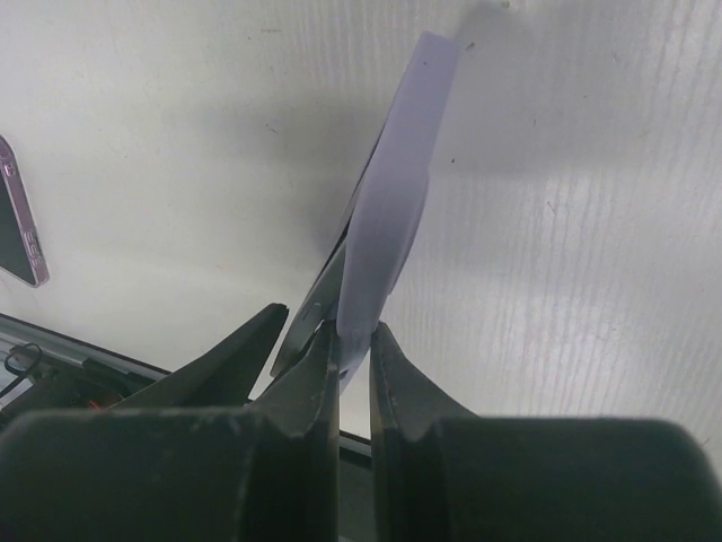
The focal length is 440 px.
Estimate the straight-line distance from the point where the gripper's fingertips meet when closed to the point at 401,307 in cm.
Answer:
9.1

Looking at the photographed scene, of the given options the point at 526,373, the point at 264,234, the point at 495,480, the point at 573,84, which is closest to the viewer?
the point at 495,480

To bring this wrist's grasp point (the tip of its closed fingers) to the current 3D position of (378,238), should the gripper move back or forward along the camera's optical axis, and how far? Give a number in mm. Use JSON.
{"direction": "back", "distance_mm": 22}

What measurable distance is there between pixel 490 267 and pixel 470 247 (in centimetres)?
1.3

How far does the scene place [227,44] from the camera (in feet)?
0.644

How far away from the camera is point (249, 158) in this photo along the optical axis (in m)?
0.226

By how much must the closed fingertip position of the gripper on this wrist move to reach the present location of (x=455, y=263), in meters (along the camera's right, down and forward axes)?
(0.045, -0.024, 0.059)

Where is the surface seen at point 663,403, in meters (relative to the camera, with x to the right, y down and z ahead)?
(0.139, 0.059, 0.201)

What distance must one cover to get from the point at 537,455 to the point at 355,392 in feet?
0.906

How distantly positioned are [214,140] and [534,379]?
207 mm

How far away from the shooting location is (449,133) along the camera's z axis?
0.176 meters

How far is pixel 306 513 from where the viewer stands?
5.8cm

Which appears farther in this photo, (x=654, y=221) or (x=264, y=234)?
(x=264, y=234)

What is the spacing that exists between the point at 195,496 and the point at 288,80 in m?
0.193

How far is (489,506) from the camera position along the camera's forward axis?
0.098 ft

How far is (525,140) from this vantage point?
0.166m

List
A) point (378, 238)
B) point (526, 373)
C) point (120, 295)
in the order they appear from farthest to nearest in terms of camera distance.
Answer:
point (120, 295) → point (526, 373) → point (378, 238)

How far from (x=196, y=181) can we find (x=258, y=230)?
4.5 centimetres

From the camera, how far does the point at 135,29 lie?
212 mm

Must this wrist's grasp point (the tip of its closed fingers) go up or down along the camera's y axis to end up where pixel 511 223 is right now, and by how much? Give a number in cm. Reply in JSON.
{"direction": "up", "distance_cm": 4.0}

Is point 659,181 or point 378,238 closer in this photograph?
point 378,238

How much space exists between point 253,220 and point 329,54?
0.339ft

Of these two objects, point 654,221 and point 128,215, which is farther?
point 128,215

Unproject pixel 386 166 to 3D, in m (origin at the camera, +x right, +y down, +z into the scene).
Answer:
(0.007, -0.031, 0.122)

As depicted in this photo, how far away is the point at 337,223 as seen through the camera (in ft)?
0.736

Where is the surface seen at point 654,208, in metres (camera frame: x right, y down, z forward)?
(0.107, -0.025, 0.159)

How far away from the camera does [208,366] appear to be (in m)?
0.155
